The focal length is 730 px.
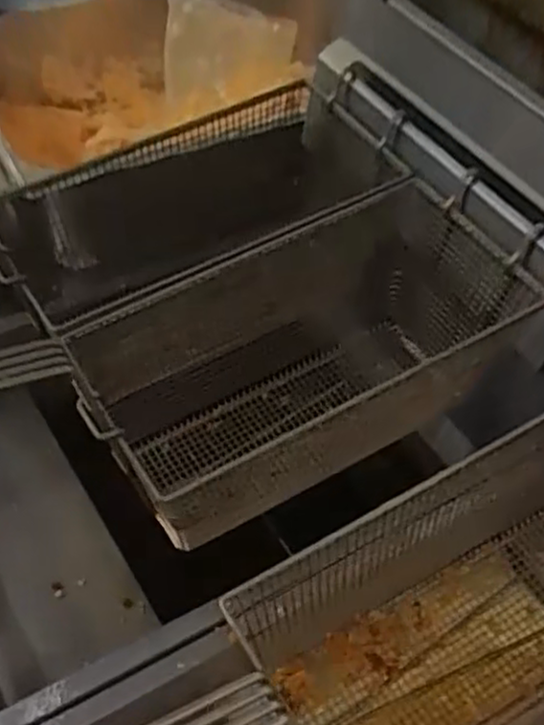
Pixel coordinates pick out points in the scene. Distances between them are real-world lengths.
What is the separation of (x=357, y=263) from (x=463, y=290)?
116 mm

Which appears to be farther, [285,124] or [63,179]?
[285,124]

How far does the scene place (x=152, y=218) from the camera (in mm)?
963

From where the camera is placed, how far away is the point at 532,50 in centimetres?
73.6

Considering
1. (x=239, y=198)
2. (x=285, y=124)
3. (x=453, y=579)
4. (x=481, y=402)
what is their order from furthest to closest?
1. (x=239, y=198)
2. (x=285, y=124)
3. (x=481, y=402)
4. (x=453, y=579)

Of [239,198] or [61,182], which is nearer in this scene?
[61,182]

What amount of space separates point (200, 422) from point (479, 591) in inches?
11.08

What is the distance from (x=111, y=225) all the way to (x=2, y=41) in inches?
10.88

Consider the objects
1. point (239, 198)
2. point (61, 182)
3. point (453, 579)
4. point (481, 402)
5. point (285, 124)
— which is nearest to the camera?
point (453, 579)

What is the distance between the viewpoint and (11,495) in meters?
0.704

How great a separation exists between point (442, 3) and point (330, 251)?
248 mm

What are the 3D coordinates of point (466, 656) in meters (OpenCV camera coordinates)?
(0.150, 0.227, 0.542)

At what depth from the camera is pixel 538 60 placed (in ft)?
2.436

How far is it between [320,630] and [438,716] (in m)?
0.106

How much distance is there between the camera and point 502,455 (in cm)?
69.3

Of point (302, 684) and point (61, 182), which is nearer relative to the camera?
point (302, 684)

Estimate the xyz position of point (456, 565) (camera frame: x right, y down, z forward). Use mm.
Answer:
(151, 169, 592)

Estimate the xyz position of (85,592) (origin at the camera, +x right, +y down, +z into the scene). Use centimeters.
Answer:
(-17.4, 21.5, 65.1)

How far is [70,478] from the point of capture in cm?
72.4

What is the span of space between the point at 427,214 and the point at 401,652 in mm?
375

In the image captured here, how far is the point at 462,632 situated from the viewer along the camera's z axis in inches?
21.76

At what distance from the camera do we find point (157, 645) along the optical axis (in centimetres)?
53.4

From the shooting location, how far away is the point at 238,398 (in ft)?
2.266
